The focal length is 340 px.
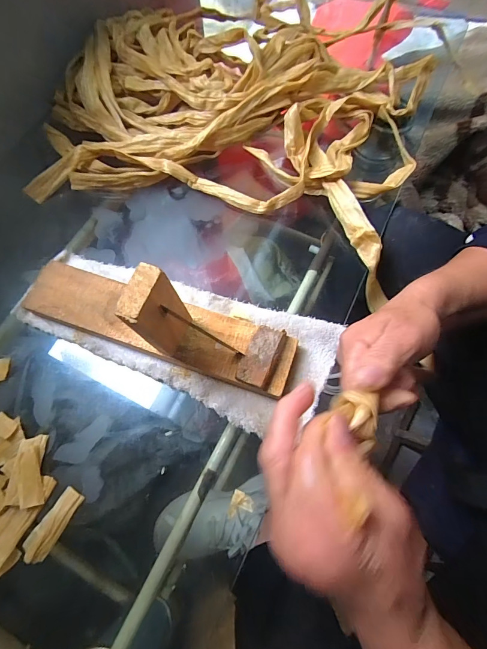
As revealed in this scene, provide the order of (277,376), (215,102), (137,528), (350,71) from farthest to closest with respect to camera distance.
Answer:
1. (137,528)
2. (350,71)
3. (215,102)
4. (277,376)

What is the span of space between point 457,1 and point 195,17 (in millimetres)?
1335

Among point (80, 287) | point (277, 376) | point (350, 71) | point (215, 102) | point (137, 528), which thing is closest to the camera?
point (277, 376)

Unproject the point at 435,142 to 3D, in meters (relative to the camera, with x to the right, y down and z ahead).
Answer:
(0.369, -0.349, 0.662)

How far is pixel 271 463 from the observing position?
188 mm

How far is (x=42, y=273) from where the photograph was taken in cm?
36.5

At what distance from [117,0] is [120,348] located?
53.9 cm

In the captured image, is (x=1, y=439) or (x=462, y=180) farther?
(x=462, y=180)

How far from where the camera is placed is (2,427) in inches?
12.73

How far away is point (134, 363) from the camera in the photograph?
1.130 feet

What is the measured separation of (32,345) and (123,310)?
0.612ft

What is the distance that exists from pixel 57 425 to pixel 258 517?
1.102ft

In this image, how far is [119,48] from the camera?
468 mm

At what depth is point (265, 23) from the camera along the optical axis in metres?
0.541

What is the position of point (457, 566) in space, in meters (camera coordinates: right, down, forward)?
(0.187, 0.212, 0.302)

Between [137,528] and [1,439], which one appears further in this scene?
[137,528]

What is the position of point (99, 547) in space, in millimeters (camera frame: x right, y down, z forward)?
(-259, 400, 618)

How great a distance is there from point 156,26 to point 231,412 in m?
0.555

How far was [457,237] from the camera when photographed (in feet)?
1.285

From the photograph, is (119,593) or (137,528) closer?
(119,593)

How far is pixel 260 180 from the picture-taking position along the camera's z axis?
45.0cm

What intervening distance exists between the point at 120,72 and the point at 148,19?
0.397ft

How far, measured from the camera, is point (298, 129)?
1.362ft
